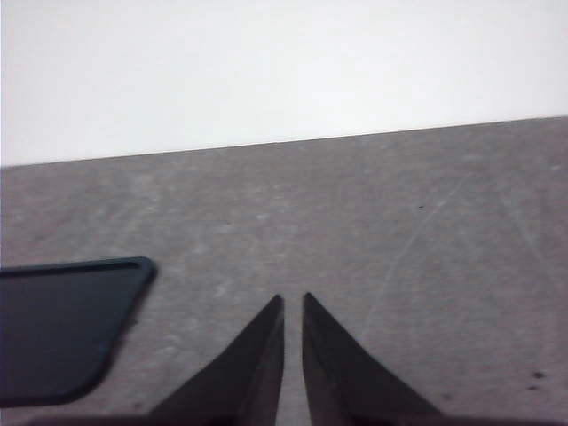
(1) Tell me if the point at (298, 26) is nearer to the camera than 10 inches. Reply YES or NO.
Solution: NO
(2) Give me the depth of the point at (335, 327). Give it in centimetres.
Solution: About 9.8 centimetres
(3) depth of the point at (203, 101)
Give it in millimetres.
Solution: About 689 millimetres
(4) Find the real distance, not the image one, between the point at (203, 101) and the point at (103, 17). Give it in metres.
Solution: About 0.194 metres
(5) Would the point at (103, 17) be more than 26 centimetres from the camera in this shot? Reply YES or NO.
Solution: YES
